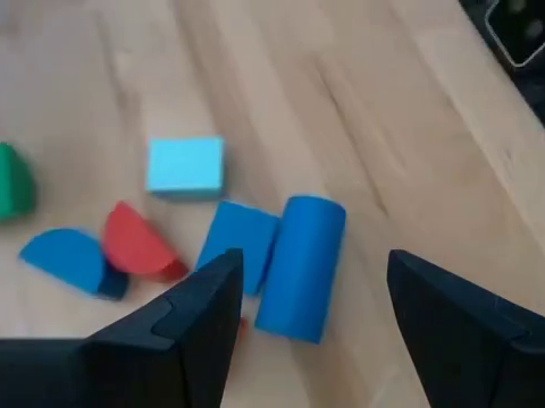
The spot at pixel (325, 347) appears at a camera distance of 17.0 centimeters.
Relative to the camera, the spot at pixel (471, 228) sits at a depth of 19.0 centimeters.
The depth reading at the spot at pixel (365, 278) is 18.1 centimeters.
